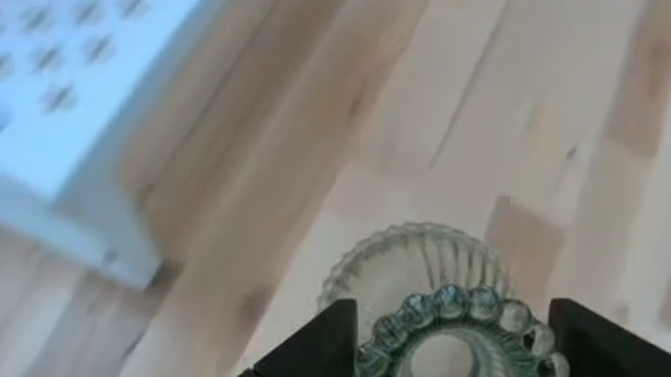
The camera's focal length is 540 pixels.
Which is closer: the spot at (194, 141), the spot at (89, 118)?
the spot at (89, 118)

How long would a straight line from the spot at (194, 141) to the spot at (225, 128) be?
17 millimeters

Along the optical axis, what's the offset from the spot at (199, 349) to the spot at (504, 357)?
-164 millimeters

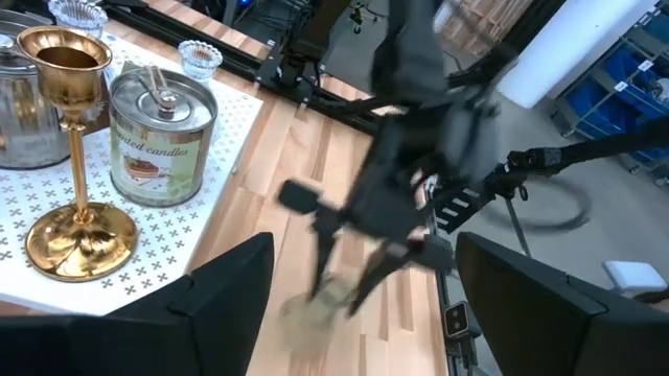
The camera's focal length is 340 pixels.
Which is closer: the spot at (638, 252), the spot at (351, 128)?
the spot at (351, 128)

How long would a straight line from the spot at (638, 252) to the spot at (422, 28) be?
3881 millimeters

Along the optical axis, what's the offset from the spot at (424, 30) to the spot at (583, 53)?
3509 millimeters

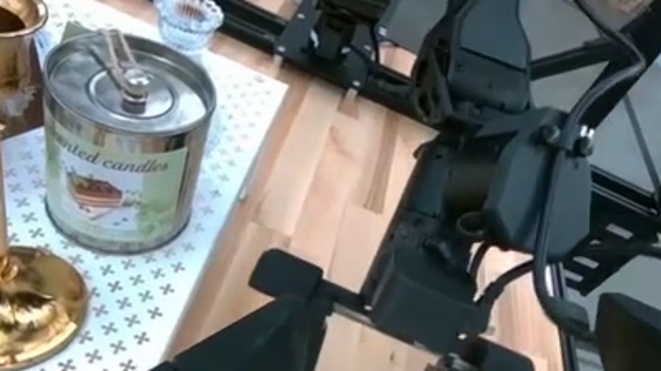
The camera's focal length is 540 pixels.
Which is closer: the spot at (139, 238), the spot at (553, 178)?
the spot at (553, 178)

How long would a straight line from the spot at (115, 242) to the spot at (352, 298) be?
138 millimeters

